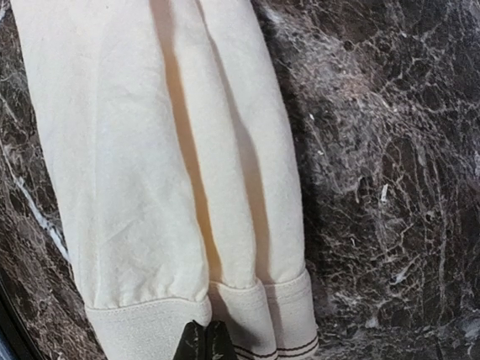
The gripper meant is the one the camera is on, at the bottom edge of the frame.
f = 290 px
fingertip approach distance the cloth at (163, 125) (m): 0.02
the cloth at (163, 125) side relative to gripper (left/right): left
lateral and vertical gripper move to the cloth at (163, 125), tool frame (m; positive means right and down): [-0.01, -0.07]
